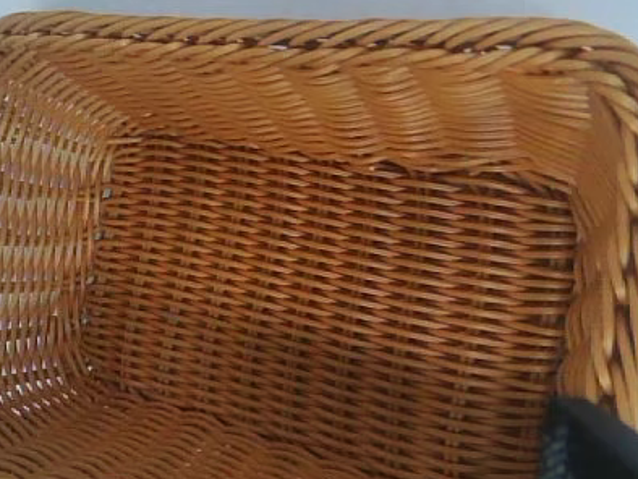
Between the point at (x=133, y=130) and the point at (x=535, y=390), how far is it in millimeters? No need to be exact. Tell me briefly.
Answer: Around 211 mm, point to point.
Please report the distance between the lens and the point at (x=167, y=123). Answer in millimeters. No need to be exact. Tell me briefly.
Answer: Looks like 367 mm.
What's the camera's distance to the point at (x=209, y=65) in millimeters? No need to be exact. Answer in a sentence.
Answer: It's about 292 mm away.
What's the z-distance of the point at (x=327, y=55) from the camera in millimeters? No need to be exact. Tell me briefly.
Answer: Close to 261 mm.
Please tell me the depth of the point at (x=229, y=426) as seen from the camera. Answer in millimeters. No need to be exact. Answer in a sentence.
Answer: That's 349 mm.
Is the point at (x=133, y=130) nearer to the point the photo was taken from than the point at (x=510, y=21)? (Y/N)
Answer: N
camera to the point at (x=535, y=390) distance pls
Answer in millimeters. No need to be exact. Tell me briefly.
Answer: About 299 mm.
